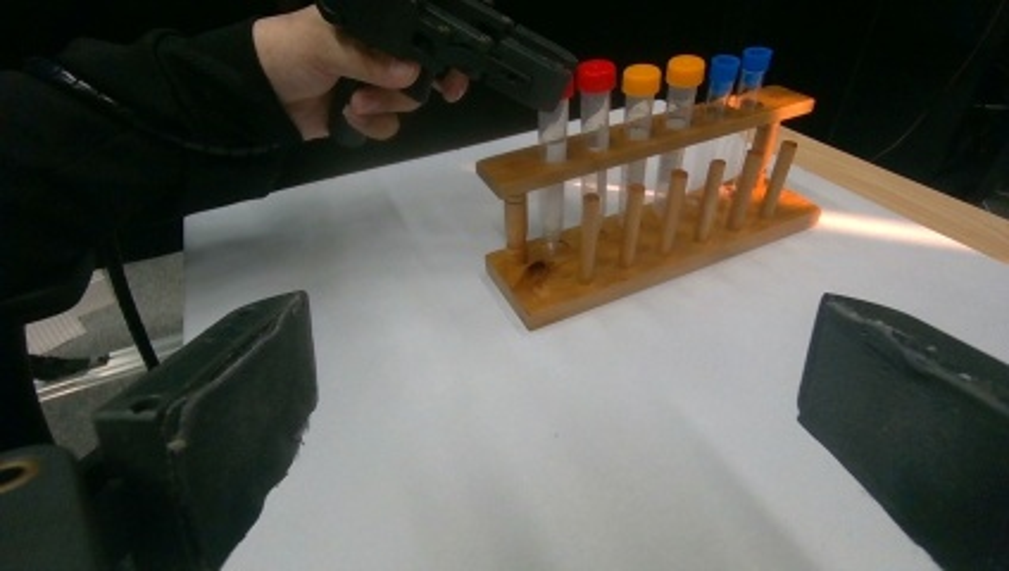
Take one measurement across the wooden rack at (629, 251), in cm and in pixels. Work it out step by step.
True size ~ 19.2 cm
Edge pixels: (505, 244), (786, 172)
Size in pixels = sqrt((786 - 505)**2 + (244 - 172)**2) = 290 px
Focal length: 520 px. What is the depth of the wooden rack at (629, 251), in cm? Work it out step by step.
Distance from the camera = focal length * true size / size in pixels = 520 * 19.2 / 290 = 34.4 cm
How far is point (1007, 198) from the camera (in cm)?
138.6
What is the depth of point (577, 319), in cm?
31.8
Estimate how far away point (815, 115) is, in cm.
136.1
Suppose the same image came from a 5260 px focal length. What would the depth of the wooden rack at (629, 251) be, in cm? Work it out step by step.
Distance from the camera = focal length * true size / size in pixels = 5260 * 19.2 / 290 = 348.2 cm
